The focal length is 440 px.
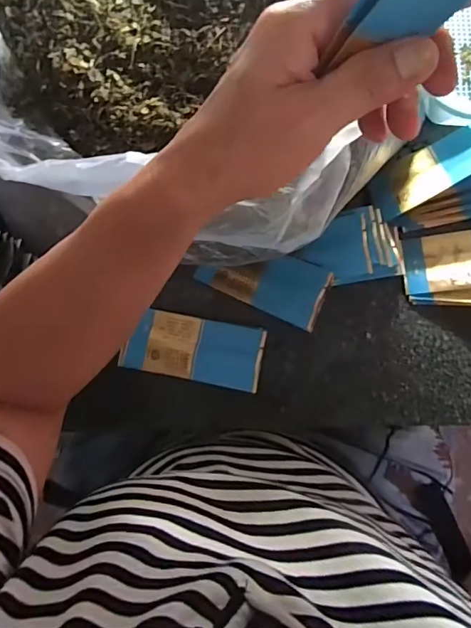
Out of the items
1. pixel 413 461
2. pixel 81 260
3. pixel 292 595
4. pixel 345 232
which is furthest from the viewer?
pixel 413 461

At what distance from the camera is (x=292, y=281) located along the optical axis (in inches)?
16.12

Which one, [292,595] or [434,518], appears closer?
[292,595]

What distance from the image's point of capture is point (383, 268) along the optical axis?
39.7 centimetres

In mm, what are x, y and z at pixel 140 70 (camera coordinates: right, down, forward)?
(-73, -189, 311)

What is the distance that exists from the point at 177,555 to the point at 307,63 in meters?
0.264

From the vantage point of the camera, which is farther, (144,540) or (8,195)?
(8,195)

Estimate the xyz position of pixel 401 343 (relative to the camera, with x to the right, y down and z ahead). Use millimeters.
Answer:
(158, 21, 431)

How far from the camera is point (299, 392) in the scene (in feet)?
1.433

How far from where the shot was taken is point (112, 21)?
0.964 ft

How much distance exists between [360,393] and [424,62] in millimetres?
327

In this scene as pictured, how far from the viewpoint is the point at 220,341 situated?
427 mm

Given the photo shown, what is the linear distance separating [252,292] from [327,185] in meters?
0.141

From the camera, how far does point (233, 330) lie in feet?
1.399

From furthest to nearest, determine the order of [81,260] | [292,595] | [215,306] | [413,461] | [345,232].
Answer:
[413,461] > [215,306] > [345,232] > [292,595] > [81,260]

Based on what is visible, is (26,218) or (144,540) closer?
(144,540)

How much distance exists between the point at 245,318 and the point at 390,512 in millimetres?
254

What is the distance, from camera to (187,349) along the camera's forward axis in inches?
16.90

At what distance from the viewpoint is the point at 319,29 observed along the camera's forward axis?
15.4 cm

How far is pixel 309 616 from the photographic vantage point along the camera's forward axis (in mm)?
258

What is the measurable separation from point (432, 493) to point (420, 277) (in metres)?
0.236

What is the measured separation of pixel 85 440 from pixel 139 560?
0.990 feet

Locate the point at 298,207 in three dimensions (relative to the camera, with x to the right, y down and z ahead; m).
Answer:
(0.045, -0.079, 0.305)
